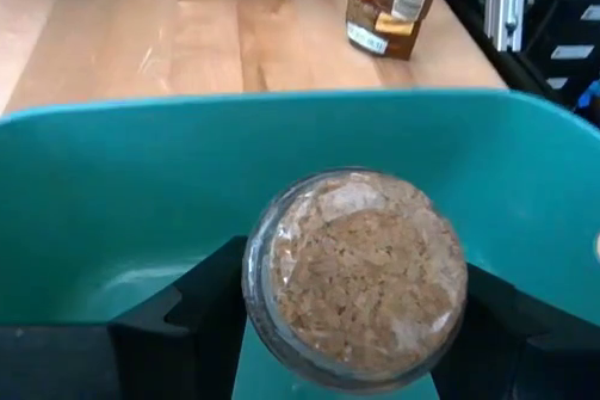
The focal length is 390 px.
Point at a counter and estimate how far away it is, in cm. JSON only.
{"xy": [112, 35], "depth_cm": 27.6}
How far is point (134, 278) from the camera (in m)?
0.17
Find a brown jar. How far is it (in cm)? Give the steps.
Location: (388, 12)
Edge pixels: (349, 1), (425, 15)
Size in pixels = sqrt((425 - 349)^2 + (15 - 1)^2) = 77 px
True size: about 5.6 cm
Depth = focal length * true size / size in pixels = 390 * 5.6 / 77 = 28.4 cm
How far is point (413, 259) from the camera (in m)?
0.07
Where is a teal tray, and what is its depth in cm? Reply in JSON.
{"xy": [76, 185], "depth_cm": 14.1}
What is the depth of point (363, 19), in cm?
27.5
